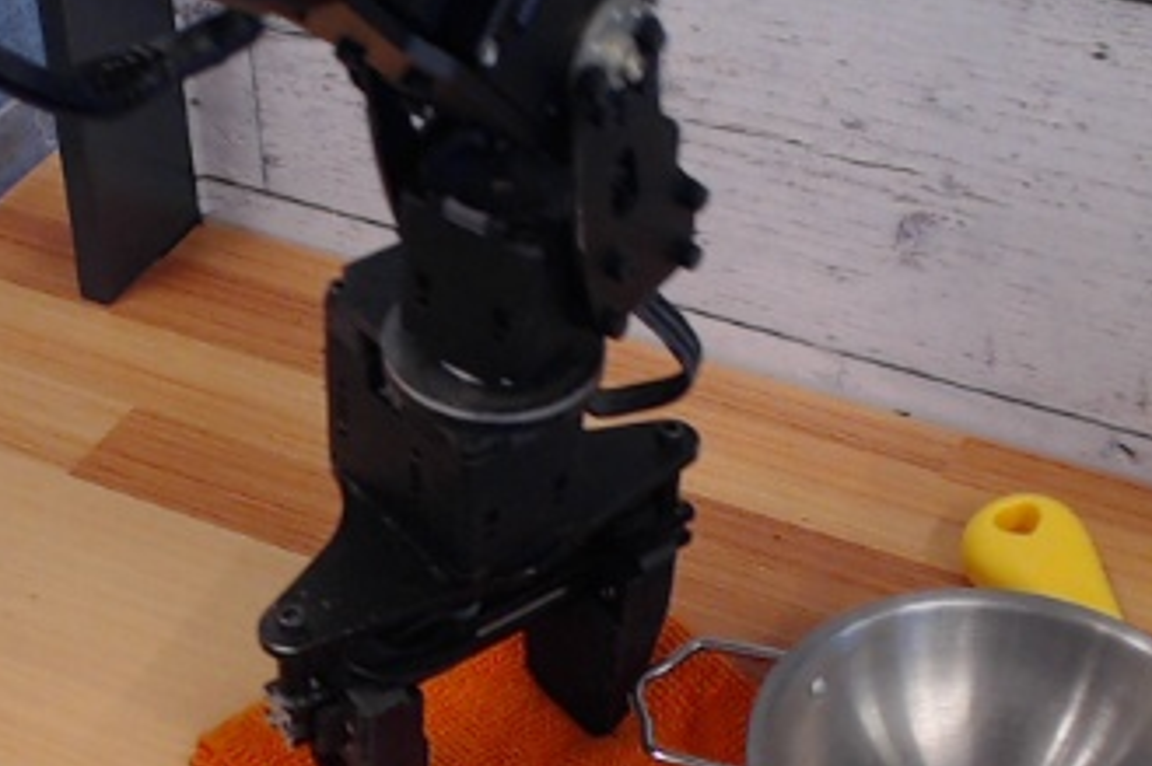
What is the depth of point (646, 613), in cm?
43.6
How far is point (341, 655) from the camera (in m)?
0.398
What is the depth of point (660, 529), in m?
0.431
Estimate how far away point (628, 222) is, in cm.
35.0
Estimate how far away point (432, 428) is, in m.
0.379
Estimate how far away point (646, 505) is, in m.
0.430
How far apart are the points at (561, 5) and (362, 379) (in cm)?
10.1
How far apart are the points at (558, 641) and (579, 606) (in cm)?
1.6
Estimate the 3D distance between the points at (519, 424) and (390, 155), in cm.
5.0
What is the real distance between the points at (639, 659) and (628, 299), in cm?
10.3
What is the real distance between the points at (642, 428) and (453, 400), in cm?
7.7
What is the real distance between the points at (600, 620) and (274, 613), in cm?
8.0
